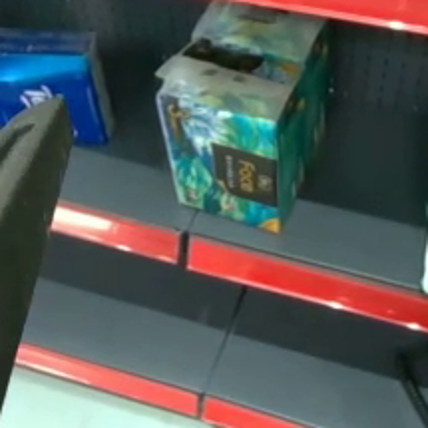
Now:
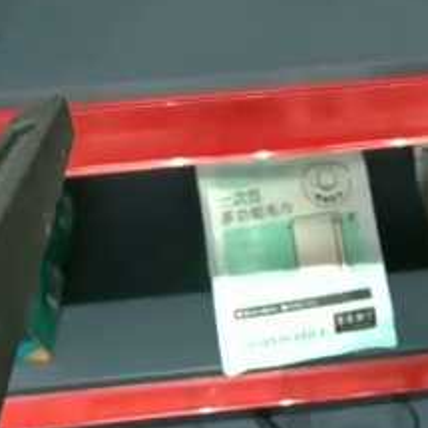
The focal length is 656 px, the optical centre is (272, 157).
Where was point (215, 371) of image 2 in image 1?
[415, 288]
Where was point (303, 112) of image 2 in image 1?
out of view
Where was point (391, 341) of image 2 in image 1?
out of view
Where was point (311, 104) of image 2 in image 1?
out of view
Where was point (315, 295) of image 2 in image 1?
out of view
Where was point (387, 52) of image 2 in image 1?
out of view
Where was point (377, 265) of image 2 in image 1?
out of view
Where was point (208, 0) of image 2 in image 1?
out of view
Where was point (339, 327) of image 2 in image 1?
out of view
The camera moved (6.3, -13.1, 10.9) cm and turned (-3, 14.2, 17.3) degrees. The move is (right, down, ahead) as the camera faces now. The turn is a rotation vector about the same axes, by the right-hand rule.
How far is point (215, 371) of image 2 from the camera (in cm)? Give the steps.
In image 1: (415, 288)
Lens distortion: small
With the camera's turn undone = (415, 288) rotated by (3, -14.2, -17.3) degrees = (278, 227)
Parallax in y = 227 - 371 = -144 px
Pixels from centre = 227 - 157 = 70 px
Depth = (focal length * move down - pixels from centre * move ahead) / parallax = (656 * (-13.1) - 70 * 10.9) / (-144) = (-8593.6 - 763) / (-144) = -9356.6 / (-144) = 65.0 cm
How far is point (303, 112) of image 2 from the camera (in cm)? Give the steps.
In image 1: out of view, so can't triangulate
Depth by eye ~ 34.9 cm
